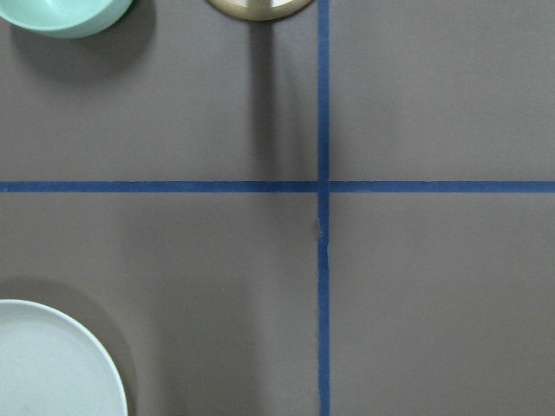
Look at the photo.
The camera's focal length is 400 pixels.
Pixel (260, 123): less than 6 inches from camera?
no
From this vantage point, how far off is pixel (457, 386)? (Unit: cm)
34.9 centimetres.
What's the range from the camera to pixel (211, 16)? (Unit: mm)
Looks like 361 millimetres.
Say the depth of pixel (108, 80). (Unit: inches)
I'd estimate 14.3 inches.
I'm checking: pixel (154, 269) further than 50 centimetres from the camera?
no
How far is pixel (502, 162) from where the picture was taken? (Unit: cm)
Roughly 35.1 centimetres.
